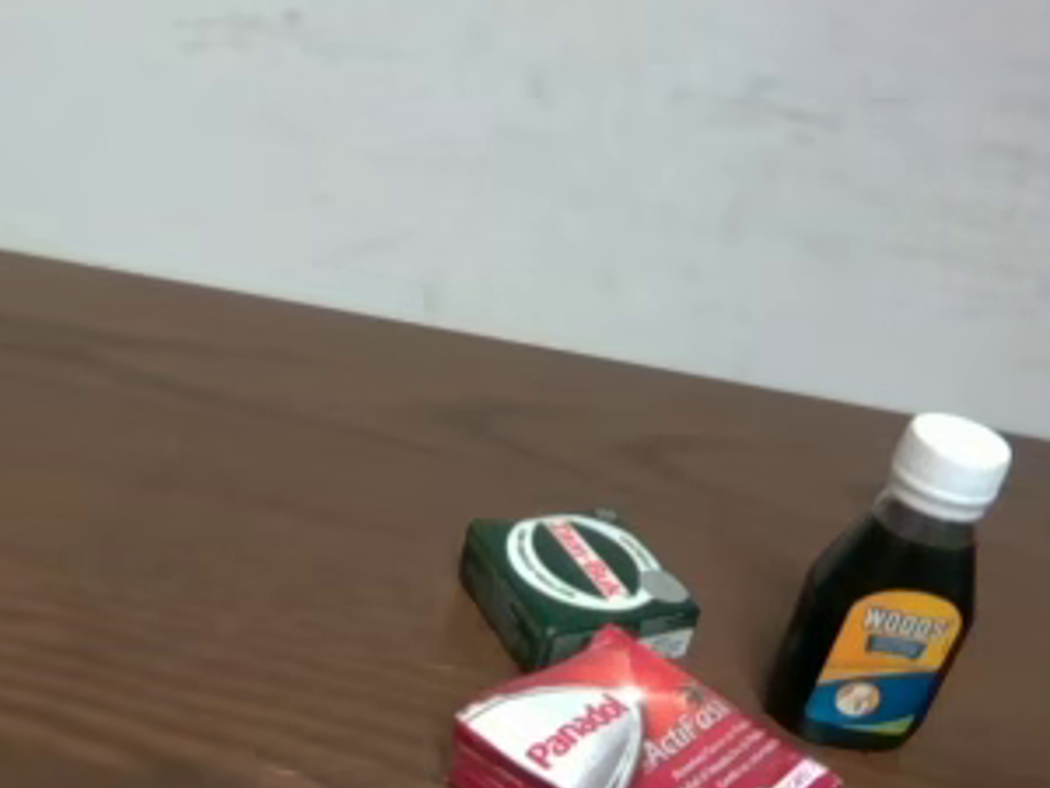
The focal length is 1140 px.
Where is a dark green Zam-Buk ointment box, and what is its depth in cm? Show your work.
Location: (568, 579)
Opposite edges: (475, 595), (681, 583)
Apparent size = √((681 − 475)² + (595 − 583)²) = 206 px
Actual size ≈ 7.2 cm
Distance = focal length × actual size / apparent size = 1140 × 7.2 / 206 = 39.8 cm
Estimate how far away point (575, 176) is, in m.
0.564
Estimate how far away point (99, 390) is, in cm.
50.9
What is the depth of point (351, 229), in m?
0.593
